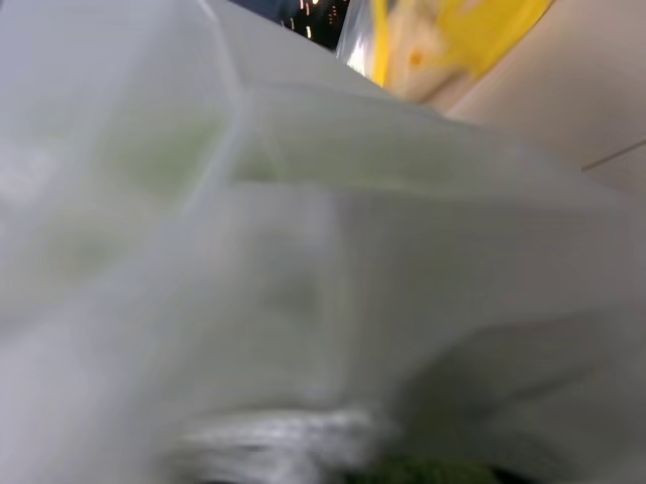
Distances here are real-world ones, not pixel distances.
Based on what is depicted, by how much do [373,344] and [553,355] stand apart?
0.158 ft

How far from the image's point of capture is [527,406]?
10.2cm

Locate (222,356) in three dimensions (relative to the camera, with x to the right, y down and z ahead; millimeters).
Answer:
(-26, 31, 110)

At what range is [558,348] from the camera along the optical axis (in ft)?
0.349

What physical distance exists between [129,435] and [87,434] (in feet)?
0.053

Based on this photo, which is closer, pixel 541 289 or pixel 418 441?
pixel 418 441

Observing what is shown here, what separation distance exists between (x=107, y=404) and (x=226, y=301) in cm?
4.4

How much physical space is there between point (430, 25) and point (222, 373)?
0.707 feet

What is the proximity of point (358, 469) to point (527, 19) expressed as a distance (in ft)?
0.782

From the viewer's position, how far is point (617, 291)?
111 mm

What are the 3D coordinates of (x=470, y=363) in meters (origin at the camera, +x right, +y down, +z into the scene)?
(0.041, 0.032, 0.106)

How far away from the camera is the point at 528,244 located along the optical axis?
120 mm

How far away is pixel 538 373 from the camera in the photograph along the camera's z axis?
0.104 metres

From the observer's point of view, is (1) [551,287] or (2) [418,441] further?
(1) [551,287]

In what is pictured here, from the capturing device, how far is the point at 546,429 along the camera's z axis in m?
0.102

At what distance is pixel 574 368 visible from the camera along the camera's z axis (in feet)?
0.353

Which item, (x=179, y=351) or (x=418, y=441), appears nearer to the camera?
(x=418, y=441)

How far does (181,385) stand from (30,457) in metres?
0.052

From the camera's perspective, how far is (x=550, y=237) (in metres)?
0.120

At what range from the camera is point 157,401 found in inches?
4.16

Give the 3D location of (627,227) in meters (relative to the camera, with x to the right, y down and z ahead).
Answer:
(0.091, -0.005, 0.116)
